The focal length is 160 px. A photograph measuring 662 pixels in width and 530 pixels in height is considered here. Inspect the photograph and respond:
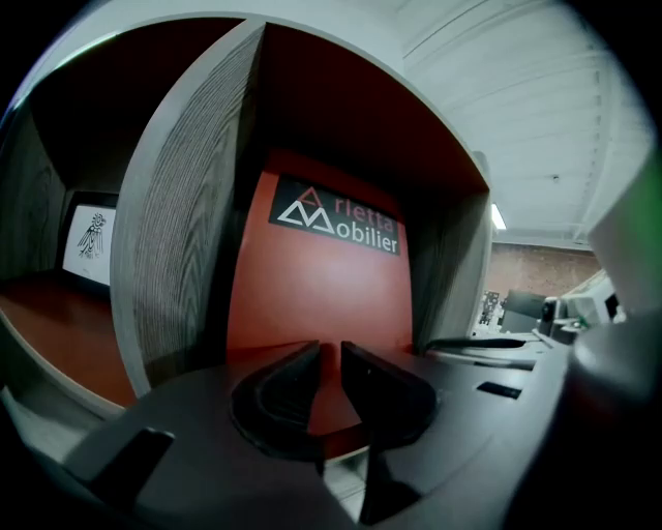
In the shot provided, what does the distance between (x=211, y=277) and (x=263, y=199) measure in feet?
0.266

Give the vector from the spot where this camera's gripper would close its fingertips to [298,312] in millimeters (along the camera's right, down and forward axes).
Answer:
(-32, -18, 4)

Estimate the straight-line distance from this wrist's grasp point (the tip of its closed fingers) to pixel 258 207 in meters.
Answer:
0.124

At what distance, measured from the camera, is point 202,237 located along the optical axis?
8.2cm

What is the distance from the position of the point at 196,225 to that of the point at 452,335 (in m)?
0.261

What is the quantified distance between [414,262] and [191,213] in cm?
24.8

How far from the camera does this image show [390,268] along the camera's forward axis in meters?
0.156

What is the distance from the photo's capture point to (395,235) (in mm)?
168

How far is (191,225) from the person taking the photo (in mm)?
65

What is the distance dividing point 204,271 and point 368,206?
0.165m

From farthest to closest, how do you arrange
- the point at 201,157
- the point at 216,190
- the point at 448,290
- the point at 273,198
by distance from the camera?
the point at 448,290
the point at 273,198
the point at 216,190
the point at 201,157

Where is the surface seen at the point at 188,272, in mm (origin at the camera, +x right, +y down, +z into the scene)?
(-80, 4, 71)

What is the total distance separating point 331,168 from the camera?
0.500 ft

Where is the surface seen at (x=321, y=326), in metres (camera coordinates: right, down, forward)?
(-0.007, 0.048, 0.117)

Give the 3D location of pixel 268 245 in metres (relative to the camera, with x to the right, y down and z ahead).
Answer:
(-0.049, -0.015, 0.117)

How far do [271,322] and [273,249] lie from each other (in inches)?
2.17

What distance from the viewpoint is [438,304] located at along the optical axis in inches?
6.89

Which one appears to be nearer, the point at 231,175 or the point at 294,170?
the point at 231,175

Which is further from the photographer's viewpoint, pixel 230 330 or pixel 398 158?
pixel 398 158

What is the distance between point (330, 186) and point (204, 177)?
0.366ft

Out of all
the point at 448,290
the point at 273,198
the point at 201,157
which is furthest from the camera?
the point at 448,290

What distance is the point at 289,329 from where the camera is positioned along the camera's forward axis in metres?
0.110

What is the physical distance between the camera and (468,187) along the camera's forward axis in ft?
0.450

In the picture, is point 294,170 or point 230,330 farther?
point 294,170

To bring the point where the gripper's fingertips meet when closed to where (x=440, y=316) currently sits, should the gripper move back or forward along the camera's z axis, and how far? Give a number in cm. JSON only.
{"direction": "forward", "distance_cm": 6.0}

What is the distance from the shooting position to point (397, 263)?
0.161 metres

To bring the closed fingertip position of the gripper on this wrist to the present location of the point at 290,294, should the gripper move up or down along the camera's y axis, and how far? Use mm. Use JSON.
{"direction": "up", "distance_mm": 31}
